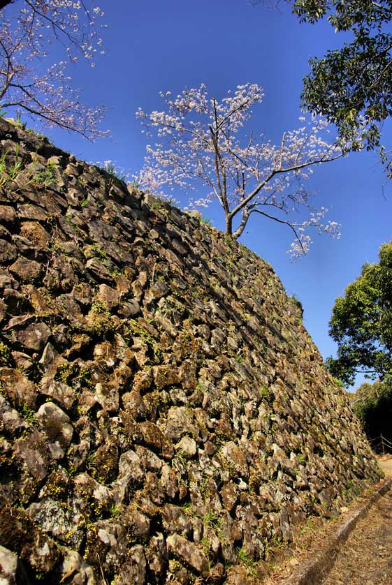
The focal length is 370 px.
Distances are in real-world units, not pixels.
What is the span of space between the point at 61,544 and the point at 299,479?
14.3 ft

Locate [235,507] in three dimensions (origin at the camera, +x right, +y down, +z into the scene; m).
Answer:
(0.45, 2.44, 4.16)

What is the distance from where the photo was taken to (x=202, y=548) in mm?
3443

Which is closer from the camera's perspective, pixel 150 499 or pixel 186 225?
pixel 150 499

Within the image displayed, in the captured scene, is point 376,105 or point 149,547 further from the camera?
point 376,105

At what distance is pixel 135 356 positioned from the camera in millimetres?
4391

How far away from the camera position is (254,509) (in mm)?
4422

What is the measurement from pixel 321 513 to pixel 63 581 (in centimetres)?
478

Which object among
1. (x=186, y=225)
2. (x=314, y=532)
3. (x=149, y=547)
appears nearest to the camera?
(x=149, y=547)

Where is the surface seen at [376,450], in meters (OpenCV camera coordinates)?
(9.22, 8.10, 18.72)

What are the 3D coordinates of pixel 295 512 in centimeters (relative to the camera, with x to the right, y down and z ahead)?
(142, 313, 519)

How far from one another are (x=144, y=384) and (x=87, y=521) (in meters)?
1.58

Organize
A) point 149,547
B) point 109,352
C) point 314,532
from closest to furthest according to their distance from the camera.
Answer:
point 149,547 → point 109,352 → point 314,532

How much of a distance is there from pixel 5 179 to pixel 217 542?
465cm

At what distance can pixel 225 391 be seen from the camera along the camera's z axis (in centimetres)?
548

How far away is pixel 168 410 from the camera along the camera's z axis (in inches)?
167

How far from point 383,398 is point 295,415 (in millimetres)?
15285

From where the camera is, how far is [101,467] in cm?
311

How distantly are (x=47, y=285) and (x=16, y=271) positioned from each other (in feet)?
1.13

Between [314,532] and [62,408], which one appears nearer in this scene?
[62,408]

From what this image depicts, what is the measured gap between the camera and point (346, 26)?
6.54m

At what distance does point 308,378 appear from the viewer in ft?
30.9

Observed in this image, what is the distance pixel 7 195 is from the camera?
4.29m
